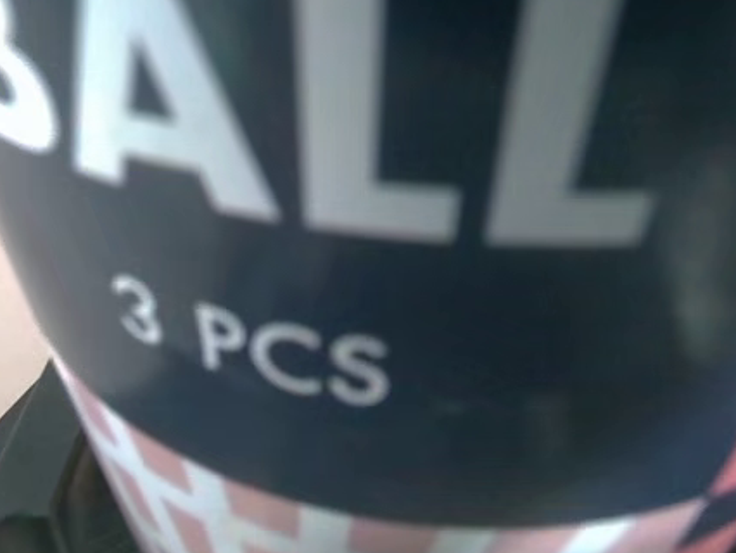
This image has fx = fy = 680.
Input: Measure the surface at 723,111 to the surface at 406,197, straight line.
A: 3.4 cm
B: 2.1 cm
Output: B: 2.1 cm
Input: From this vantage point, how far off is the surface at 284,28?
A: 2.4 cm
B: 4.2 cm
Output: B: 4.2 cm
Input: How much distance separates the camera from the surface at 723,111?
A: 18.3 cm
B: 4.5 cm
C: 9.0 cm
Output: B: 4.5 cm
Input: From where this photo was taken, how far away is the surface at 456,534?
A: 9.9 cm
B: 2.5 cm
C: 6.3 cm
D: 4.0 cm
Output: C: 6.3 cm
Input: For this image, determine the depth of the surface at 85,120.
A: 8.4 cm
B: 5.0 cm
Output: B: 5.0 cm
